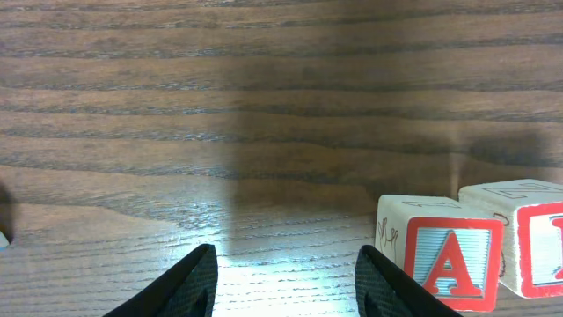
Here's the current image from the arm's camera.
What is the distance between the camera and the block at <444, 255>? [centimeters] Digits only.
8.8
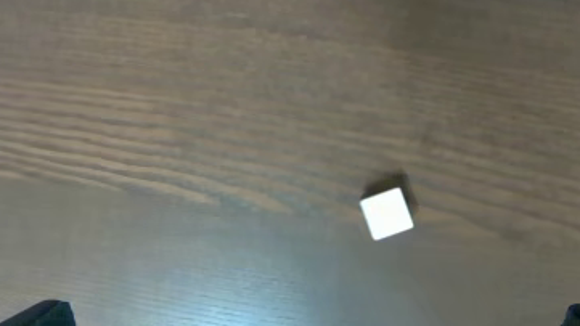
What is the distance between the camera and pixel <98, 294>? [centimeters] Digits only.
41.6
